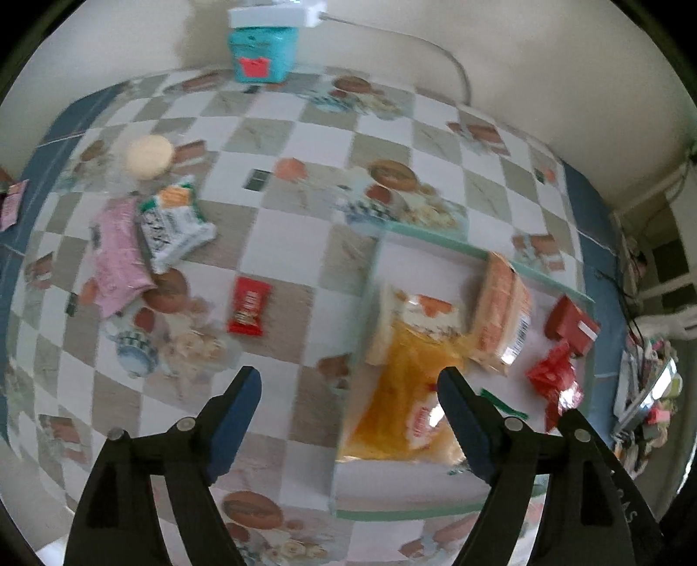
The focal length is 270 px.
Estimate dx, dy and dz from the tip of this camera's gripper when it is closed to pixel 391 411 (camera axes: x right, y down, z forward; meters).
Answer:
(0.027, 0.034, 0.021)

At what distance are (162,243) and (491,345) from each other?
0.262 metres

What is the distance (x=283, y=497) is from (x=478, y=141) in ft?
1.468

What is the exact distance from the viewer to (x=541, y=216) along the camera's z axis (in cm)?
26.9

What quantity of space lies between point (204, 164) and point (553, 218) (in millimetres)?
430

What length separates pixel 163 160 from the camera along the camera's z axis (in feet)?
0.624

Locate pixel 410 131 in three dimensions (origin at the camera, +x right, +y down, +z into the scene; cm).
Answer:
(7.4, -19.7, 26.3)

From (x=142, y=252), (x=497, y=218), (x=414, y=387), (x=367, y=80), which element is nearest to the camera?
(x=414, y=387)

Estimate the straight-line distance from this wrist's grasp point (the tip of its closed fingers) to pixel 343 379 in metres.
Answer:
0.068

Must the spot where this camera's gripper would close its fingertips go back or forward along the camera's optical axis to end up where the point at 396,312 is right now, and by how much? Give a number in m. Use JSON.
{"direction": "forward", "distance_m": 0.059}

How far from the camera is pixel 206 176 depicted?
0.213 metres

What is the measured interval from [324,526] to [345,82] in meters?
0.493

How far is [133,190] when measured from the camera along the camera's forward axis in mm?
198

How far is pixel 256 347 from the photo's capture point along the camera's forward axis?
0.189 metres

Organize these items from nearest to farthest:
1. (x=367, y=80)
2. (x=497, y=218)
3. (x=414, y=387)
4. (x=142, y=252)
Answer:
(x=414, y=387) < (x=142, y=252) < (x=497, y=218) < (x=367, y=80)

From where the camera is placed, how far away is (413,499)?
0.176m

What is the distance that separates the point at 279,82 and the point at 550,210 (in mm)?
407

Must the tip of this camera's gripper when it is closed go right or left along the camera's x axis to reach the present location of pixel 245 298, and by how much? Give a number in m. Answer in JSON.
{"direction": "left", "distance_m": 0.073}

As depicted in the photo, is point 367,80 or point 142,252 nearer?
point 142,252

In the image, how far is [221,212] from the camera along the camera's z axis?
0.682 ft

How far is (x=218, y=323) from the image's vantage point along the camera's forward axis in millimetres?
188

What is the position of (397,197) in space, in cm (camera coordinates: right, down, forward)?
(4.7, -9.6, 23.6)

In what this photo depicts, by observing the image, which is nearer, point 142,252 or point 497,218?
point 142,252

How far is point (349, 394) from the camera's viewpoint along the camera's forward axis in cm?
18.4

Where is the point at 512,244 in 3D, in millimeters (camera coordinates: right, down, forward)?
(180, -60, 247)

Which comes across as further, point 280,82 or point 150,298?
point 280,82

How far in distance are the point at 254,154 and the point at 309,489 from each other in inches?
11.97
